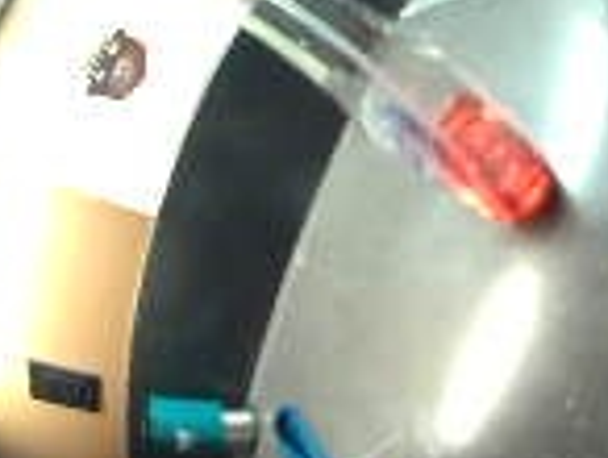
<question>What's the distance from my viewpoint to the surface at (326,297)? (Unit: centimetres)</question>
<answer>about 42.0 centimetres</answer>
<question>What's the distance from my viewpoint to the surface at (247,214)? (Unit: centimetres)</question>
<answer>about 51.3 centimetres</answer>
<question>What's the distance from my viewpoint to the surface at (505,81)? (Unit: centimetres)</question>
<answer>about 24.9 centimetres</answer>
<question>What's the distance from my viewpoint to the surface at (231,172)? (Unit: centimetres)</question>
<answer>about 49.1 centimetres</answer>
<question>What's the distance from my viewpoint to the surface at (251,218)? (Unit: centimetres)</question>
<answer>about 51.8 centimetres</answer>
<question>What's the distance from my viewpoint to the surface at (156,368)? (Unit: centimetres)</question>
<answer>about 52.6 centimetres</answer>
